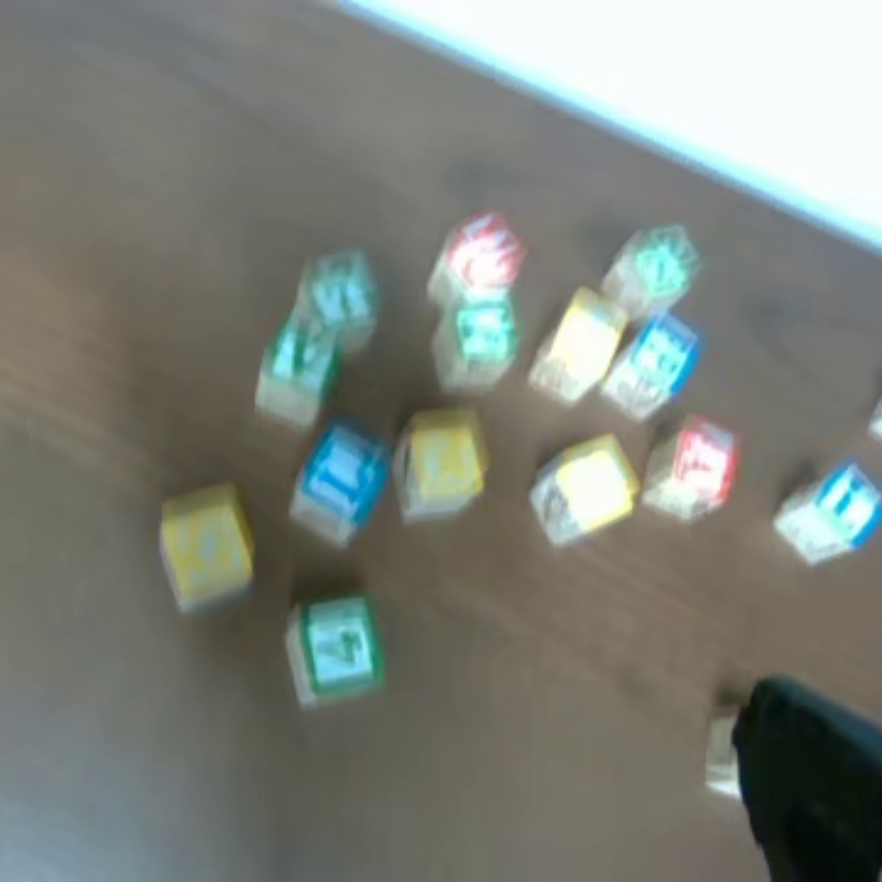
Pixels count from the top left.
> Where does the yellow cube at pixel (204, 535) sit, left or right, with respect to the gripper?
left
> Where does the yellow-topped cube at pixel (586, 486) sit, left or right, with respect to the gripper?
right
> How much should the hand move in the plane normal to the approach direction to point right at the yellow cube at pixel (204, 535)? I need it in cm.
5.6 to the left; 10.2 down
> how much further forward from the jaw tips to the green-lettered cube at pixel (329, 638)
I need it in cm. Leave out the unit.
17.7
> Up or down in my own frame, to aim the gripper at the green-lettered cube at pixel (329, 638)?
down
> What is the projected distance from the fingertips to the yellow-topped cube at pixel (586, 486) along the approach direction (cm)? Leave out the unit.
24.9
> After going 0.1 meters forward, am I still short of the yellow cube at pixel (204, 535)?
yes
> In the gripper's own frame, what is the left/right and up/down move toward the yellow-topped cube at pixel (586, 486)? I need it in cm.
11.1 to the right; 10.7 down
